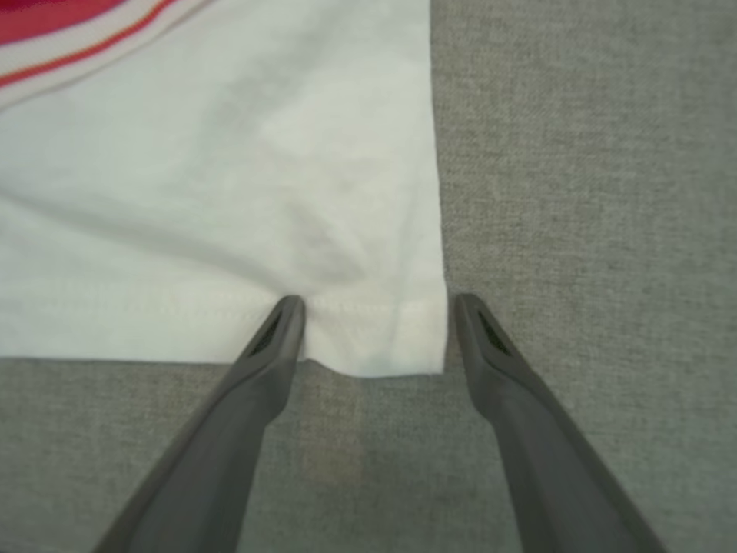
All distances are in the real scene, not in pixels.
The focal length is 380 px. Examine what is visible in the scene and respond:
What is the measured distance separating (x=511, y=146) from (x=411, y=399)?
0.222 ft

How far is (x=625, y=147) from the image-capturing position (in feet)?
0.310

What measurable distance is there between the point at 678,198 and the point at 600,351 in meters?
0.044

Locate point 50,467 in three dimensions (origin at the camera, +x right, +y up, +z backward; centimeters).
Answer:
(-8.5, -5.1, -9.6)

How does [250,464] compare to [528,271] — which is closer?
[250,464]

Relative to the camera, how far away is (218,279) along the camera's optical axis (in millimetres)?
95

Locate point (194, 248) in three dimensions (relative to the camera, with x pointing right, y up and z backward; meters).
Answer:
(-0.044, 0.007, -0.094)

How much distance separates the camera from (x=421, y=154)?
0.093 metres

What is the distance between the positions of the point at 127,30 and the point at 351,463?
0.405 ft

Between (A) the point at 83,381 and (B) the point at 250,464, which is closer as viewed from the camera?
(B) the point at 250,464

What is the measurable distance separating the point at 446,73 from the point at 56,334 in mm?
121

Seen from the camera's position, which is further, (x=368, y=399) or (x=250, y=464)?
(x=368, y=399)

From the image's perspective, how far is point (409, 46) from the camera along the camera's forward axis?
0.096m

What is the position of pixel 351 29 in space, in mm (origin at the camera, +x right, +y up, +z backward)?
(-4, 64, -95)

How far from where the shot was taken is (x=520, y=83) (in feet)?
0.315

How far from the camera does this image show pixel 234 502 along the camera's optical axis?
0.066 meters

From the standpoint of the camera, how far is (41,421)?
0.095m

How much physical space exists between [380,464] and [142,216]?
8.5cm

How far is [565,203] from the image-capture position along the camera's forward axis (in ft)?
0.306

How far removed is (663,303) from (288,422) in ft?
0.316

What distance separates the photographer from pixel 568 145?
0.094 m
